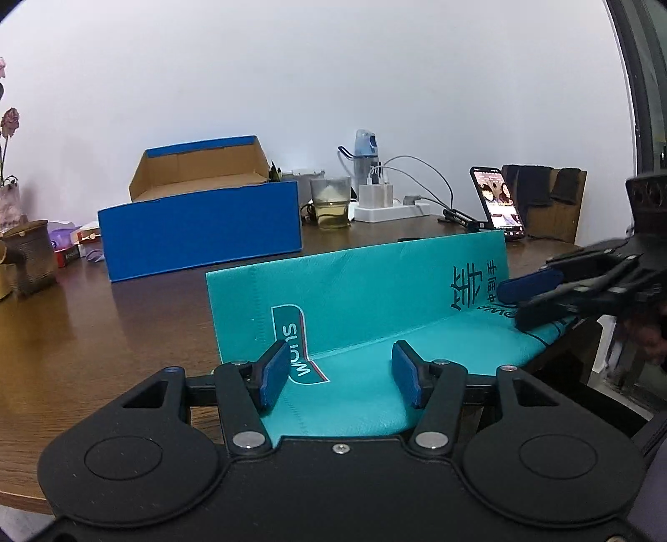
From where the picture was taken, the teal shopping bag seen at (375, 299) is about 18.5 cm away.
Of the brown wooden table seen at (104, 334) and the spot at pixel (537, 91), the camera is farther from the spot at pixel (537, 91).
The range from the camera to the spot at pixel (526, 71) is 90.5 cm.
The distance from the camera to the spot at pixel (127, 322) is 24.3 cm.
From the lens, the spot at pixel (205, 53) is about 63.5 cm away.
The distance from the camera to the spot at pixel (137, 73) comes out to 57.7 cm.
